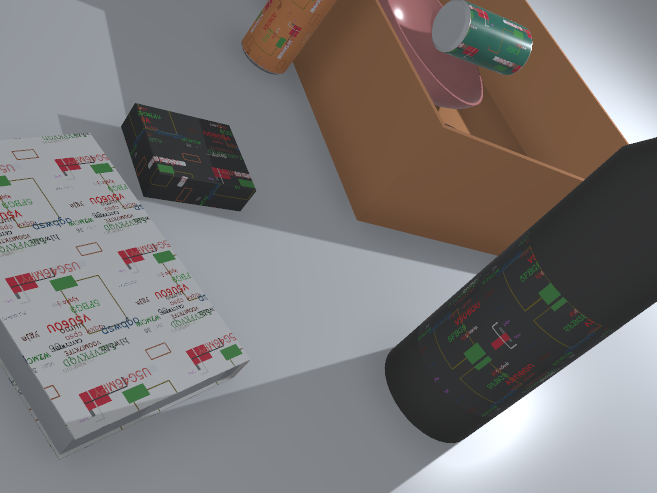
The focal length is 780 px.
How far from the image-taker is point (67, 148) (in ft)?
1.66

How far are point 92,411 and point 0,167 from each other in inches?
6.50

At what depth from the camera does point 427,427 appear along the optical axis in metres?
0.56

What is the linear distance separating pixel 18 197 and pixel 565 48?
55.23 inches

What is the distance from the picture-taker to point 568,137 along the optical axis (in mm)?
1017

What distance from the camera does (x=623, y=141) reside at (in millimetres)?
953

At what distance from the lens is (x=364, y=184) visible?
70.3cm

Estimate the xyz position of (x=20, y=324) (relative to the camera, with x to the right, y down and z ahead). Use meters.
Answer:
(-0.159, 0.040, 0.399)

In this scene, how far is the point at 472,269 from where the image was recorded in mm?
773

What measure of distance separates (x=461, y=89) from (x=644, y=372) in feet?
1.36

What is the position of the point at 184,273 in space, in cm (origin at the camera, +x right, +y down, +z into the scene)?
(-9.2, 1.7, 49.4)

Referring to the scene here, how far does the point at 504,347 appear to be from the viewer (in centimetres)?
51.2

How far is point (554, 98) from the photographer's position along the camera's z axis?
3.430 ft

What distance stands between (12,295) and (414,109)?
382mm

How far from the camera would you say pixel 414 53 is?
2.858ft

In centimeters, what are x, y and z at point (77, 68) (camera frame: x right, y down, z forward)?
(-19.4, -13.8, 60.3)

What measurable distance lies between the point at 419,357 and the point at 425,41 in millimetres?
594
